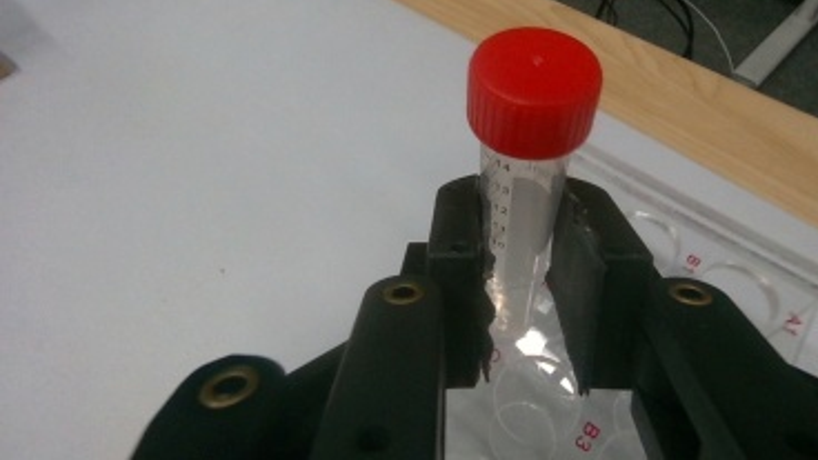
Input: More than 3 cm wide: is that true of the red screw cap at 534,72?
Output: No.
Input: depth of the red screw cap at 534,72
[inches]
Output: 2.4 in.
